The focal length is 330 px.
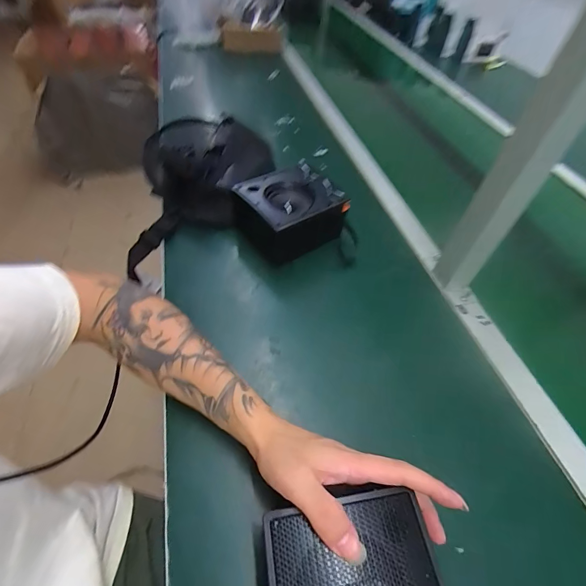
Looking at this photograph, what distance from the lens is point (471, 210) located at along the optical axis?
0.42m

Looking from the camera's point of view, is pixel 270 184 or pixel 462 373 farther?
pixel 270 184

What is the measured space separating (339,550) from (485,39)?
5.254ft

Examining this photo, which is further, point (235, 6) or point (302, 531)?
point (235, 6)

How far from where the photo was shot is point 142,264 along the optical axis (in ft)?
1.77

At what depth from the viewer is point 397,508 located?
0.817ft

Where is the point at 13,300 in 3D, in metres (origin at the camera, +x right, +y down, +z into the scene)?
(-0.245, 0.006, 0.286)

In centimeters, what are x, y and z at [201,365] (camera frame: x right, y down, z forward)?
(-9.2, 7.3, 32.9)

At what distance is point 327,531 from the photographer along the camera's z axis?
22.4 cm

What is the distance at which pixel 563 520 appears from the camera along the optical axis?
1.058ft

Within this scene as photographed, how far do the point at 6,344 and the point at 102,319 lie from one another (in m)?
0.08

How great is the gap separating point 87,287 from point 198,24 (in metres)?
1.10

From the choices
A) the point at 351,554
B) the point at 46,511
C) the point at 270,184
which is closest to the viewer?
the point at 351,554

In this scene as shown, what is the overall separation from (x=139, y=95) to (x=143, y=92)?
3.2 centimetres

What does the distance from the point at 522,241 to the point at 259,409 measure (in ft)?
2.06

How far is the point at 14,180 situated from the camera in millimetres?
1756

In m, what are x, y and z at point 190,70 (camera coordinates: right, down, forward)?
(-0.354, -0.771, 1.131)

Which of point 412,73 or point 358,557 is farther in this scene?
point 412,73

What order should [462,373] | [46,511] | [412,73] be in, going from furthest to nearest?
[412,73], [462,373], [46,511]

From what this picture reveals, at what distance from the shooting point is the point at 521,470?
359 mm

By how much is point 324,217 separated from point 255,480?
0.36 meters

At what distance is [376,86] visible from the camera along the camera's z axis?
4.897 ft

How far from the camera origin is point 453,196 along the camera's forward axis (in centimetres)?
171.6
